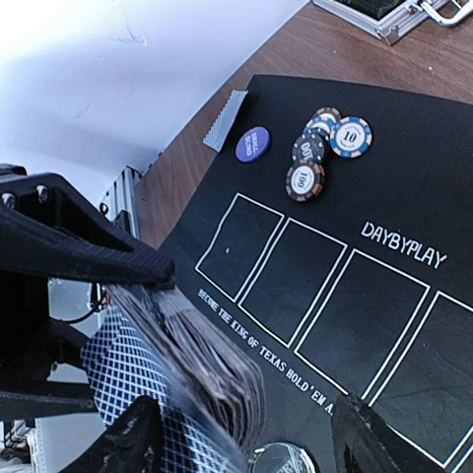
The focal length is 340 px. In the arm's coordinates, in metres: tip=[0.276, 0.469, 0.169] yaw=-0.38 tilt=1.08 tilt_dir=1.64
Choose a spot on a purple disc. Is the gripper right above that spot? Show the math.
Purple disc: at (253, 143)
Spot straight below the gripper: (247, 413)
Error right in the picture ≈ -0.095 m
Error up in the picture ≈ 0.273 m
Picture right, in the arm's axes = (cos(yaw), sin(yaw)) = (cos(-0.38), sin(-0.38)) = (0.929, -0.371)
Picture up, in the arm's axes = (-sin(yaw), cos(yaw)) = (0.371, 0.929)
Move = error right × picture right + error up × picture up = -0.095 × (0.929, -0.371) + 0.273 × (0.371, 0.929) = (0.013, 0.289) m
Goal = tip + move = (0.276, 0.469) + (0.013, 0.289) = (0.289, 0.758) m
Distance to move = √(0.013² + 0.289²) = 0.289 m
Lined up (within 0.02 m)? 0.289 ≥ 0.02, so no
